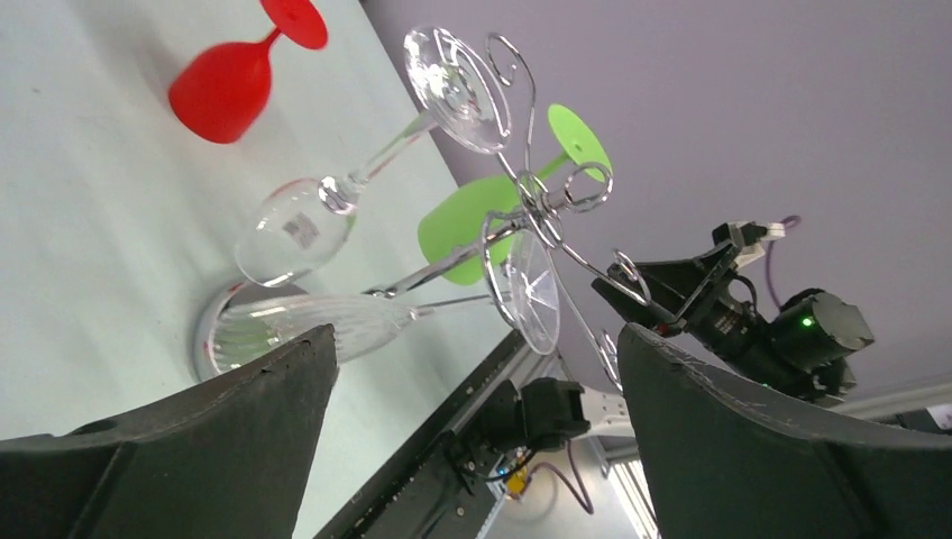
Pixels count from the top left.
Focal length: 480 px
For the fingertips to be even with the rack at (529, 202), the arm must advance 0.15 metres.
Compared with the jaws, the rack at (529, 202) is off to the right.
